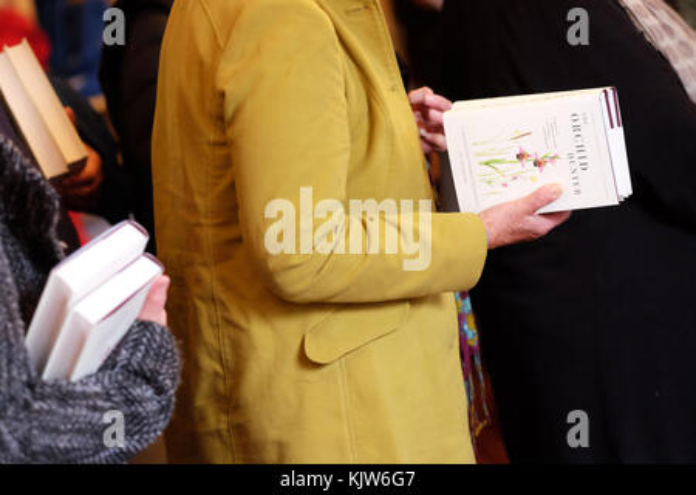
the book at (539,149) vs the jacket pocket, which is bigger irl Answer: book
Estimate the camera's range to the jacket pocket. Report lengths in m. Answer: 1.54
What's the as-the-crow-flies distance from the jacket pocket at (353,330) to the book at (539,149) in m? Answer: 0.32
